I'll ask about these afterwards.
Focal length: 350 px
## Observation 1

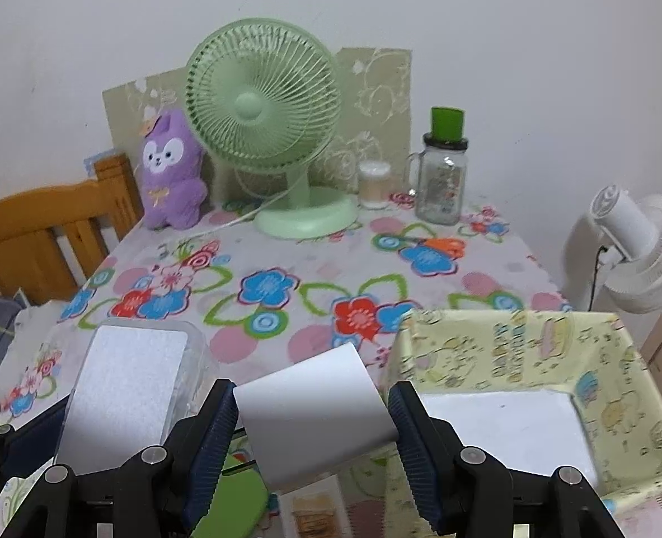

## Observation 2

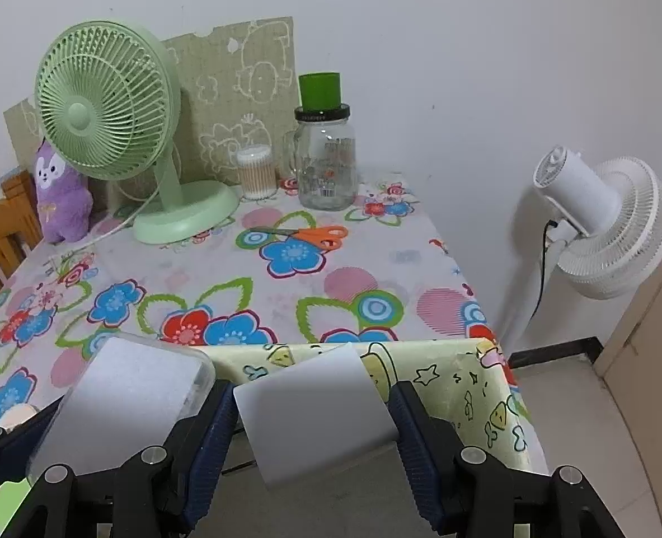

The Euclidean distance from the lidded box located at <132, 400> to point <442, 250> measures 357 mm.
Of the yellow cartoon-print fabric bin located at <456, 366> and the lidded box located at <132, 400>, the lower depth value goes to the lidded box.
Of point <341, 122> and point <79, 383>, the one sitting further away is point <341, 122>.
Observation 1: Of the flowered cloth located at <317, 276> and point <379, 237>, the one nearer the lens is the flowered cloth located at <317, 276>.
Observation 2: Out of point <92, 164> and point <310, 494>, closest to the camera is point <310, 494>.
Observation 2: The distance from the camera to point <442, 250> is 391 mm.
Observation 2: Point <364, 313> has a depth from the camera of 315 mm.
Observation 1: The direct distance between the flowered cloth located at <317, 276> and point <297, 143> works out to 173 mm.
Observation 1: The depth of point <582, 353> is 238 mm.
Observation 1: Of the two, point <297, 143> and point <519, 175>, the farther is point <519, 175>.
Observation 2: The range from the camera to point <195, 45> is 437 mm.
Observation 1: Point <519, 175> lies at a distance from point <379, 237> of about 386 mm.
